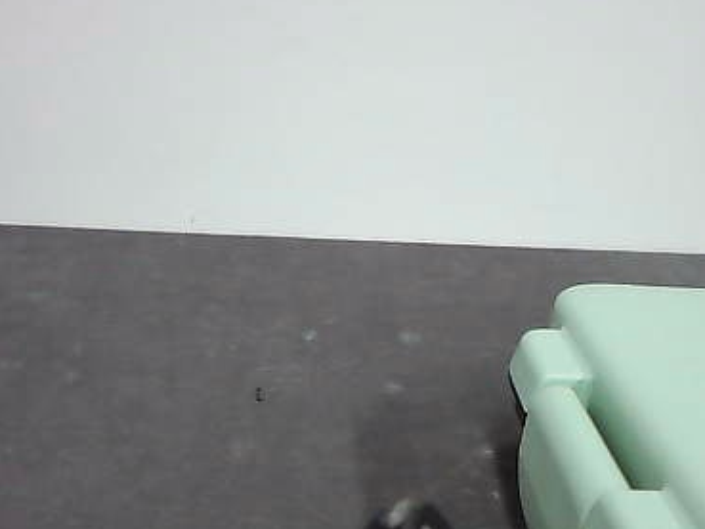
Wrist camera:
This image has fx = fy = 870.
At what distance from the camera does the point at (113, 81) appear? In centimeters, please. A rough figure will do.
69 centimeters.

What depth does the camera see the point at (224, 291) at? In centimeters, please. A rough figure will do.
61 centimeters.

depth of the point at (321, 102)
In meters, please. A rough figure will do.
0.70 meters.

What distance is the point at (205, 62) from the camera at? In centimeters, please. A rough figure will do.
69 centimeters.

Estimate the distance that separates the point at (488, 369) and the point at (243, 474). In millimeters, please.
178 millimeters.

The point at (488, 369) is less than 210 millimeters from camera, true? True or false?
False.

